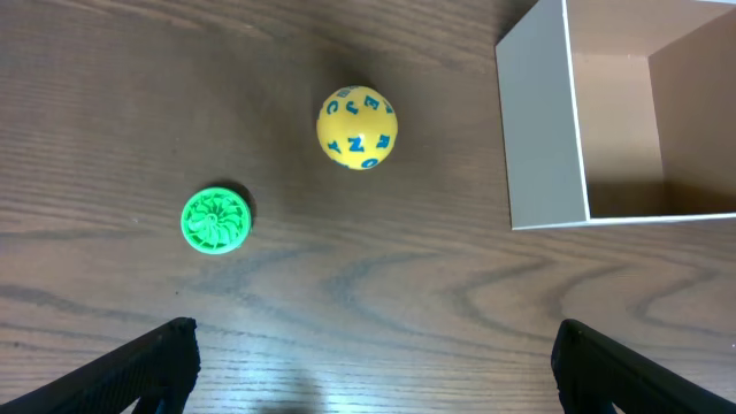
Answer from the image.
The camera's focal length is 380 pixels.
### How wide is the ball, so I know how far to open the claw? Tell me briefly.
The true width of the ball is 6.2 cm.

